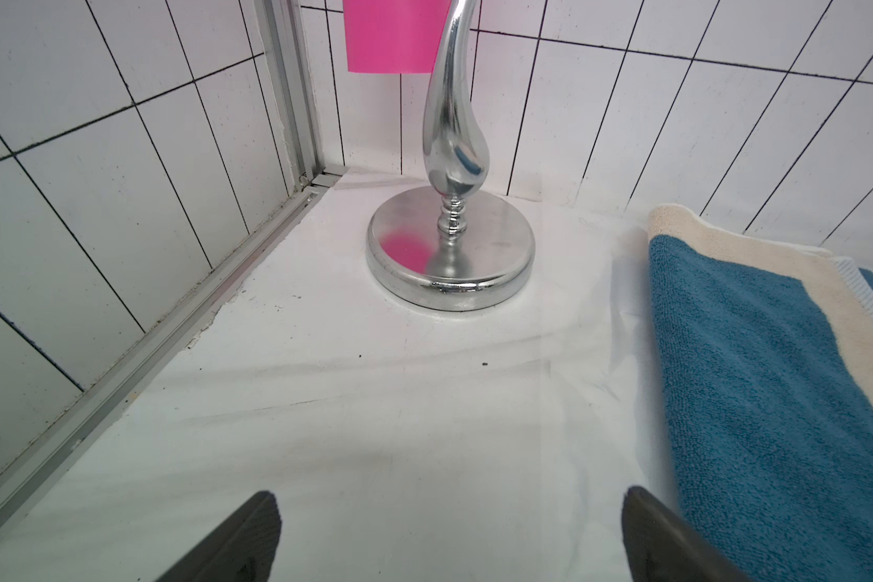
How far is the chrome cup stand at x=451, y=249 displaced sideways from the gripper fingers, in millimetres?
right by 18 millimetres

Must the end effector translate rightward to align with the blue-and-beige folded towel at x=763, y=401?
yes

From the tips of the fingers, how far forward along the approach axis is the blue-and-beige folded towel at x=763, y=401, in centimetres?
approx. 9.8 centimetres

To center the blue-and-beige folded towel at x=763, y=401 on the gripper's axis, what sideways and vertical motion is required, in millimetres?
right by 198 millimetres; down by 55 millimetres

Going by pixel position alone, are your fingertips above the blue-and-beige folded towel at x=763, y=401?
no

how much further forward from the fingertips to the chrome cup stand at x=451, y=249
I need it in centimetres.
approx. 20.9 centimetres

